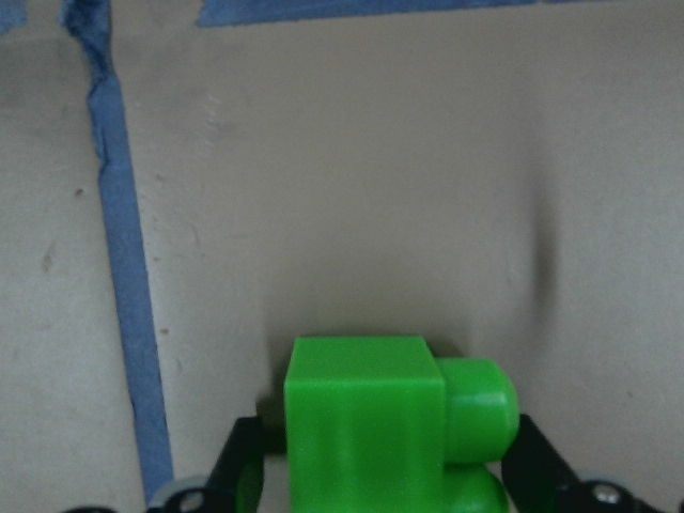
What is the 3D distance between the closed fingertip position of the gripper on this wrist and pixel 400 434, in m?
0.045

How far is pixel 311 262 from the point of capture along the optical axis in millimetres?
144

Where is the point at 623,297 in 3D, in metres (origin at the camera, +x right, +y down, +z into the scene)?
(0.082, 0.012, 0.146)

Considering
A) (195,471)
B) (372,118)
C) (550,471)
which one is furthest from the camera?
(195,471)

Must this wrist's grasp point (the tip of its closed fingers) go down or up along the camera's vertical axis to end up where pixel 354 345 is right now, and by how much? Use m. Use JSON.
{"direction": "up", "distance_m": 0.033}

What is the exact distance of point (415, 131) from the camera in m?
0.137

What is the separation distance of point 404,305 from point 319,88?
0.066m

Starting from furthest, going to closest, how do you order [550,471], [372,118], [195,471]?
1. [195,471]
2. [372,118]
3. [550,471]

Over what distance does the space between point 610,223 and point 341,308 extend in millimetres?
81

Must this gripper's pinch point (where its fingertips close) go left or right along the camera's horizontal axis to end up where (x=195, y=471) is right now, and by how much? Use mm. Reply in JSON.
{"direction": "left", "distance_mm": 59}

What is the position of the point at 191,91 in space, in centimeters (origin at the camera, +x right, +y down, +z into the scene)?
(-4.1, -4.5, 13.5)

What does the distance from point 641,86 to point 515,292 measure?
0.216 feet

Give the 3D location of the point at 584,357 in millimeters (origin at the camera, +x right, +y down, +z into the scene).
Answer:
(72, 30, 150)

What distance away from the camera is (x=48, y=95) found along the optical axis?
0.445 ft

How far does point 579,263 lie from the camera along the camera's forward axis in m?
0.144

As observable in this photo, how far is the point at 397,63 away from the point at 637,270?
9.2 centimetres

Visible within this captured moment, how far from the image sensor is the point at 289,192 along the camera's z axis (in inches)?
5.53

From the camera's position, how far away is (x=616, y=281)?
146mm

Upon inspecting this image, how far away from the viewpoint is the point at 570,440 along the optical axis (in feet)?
0.509

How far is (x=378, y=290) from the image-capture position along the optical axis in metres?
0.146

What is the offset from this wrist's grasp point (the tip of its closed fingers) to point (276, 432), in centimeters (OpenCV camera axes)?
(-3.3, -0.3, -0.5)

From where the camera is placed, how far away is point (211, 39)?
13.3 cm

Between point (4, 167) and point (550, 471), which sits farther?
point (4, 167)

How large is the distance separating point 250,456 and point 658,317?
0.125m

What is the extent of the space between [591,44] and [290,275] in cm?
10.4
